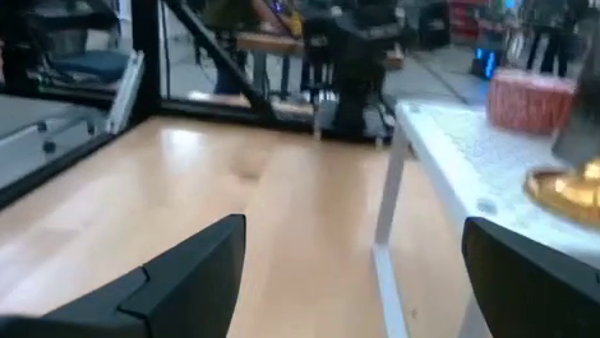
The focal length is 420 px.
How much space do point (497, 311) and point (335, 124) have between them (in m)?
0.637

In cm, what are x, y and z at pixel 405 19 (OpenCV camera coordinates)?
(13.5, -19.1, 51.9)

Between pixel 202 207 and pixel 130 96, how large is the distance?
0.321m

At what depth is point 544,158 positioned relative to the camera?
25.1 cm

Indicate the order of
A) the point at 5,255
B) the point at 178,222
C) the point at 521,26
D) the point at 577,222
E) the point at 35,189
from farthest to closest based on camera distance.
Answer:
1. the point at 521,26
2. the point at 35,189
3. the point at 178,222
4. the point at 5,255
5. the point at 577,222

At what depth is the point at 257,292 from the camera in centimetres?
34.7

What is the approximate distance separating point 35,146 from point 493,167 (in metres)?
0.579

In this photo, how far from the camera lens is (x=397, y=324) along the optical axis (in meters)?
0.324

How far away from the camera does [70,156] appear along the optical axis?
1.831ft

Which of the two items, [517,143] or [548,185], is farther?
[517,143]

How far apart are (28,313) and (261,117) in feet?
1.617

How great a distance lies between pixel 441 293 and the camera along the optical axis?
1.182 feet

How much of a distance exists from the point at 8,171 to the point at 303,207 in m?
0.348

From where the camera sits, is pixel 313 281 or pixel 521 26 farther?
pixel 521 26

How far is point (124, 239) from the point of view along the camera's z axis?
1.313ft

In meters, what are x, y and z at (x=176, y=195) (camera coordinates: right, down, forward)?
(-0.141, 0.031, 0.485)

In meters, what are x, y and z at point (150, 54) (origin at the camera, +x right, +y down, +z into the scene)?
(-0.252, -0.194, 0.708)

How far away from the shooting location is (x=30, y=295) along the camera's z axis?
1.062 ft

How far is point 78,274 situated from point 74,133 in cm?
35.0

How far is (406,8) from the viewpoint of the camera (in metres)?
0.521

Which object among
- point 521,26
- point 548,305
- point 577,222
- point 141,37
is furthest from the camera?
point 521,26

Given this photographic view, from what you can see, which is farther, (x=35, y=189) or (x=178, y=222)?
(x=35, y=189)

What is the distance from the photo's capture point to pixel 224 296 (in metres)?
0.090
